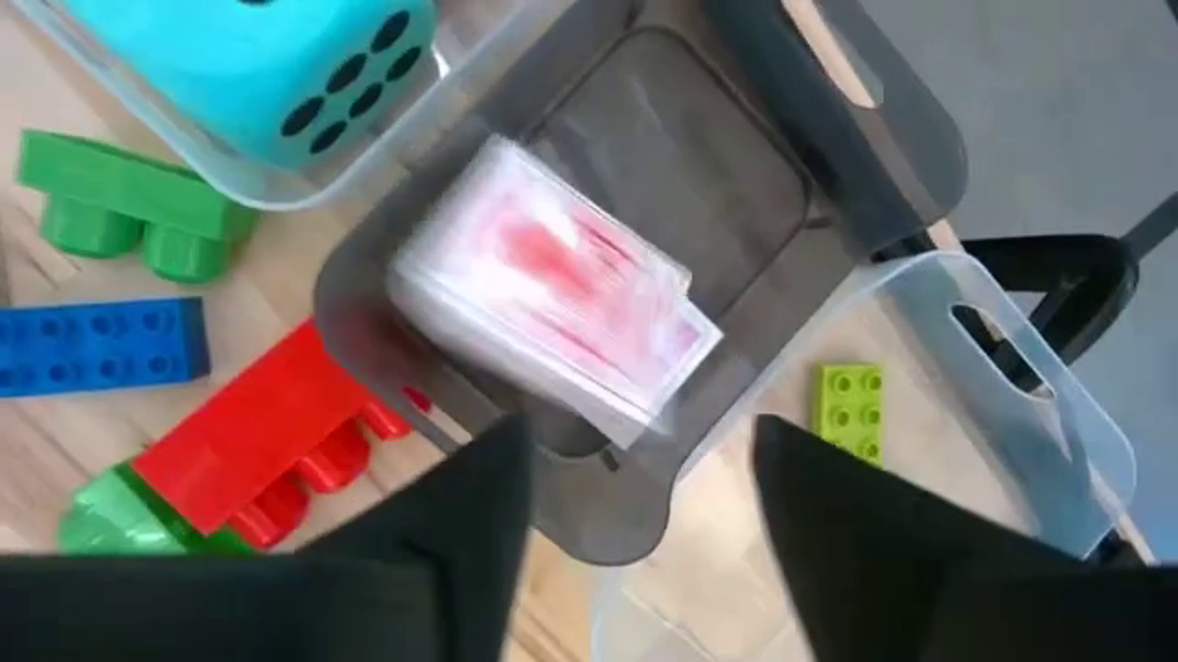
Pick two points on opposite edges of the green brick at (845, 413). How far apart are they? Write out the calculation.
Physical size: about 3.3 cm
Opposite edges: (814, 413), (880, 414)
Size in pixels = sqrt((880 - 814)^2 + (414 - 413)^2) = 66 px
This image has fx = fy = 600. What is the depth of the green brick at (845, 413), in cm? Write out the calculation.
Depth = focal length * physical size / size in pixels = 600 * 3.3 / 66 = 30.0 cm
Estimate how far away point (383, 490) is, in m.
0.260
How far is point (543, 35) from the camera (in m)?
0.224
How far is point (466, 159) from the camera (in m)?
0.225
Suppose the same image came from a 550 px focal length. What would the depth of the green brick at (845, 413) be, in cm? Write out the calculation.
Depth = focal length * physical size / size in pixels = 550 * 3.3 / 66 = 27.5 cm
